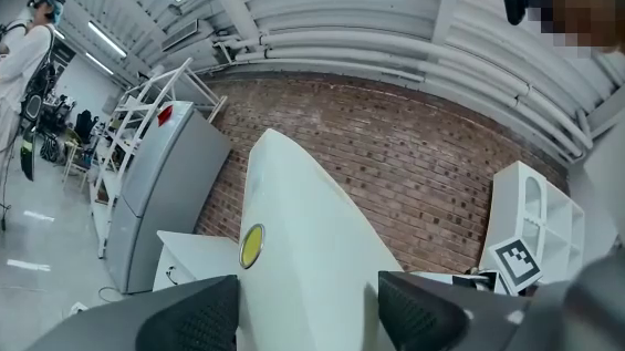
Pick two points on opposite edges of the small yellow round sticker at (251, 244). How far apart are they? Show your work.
Real size ≈ 2.7 cm
Endpoints: (248, 268), (255, 225)
Apparent size = sqrt((255 - 248)^2 + (268 - 225)^2) = 44 px
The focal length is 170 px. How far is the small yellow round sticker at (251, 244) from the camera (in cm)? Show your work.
Distance from the camera = focal length * real size / apparent size = 170 * 2.7 / 44 = 10.4 cm
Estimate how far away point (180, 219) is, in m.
1.139
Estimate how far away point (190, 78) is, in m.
1.188
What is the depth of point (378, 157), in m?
1.149
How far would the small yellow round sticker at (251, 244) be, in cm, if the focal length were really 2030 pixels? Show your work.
Distance from the camera = focal length * real size / apparent size = 2030 * 2.7 / 44 = 124.6 cm
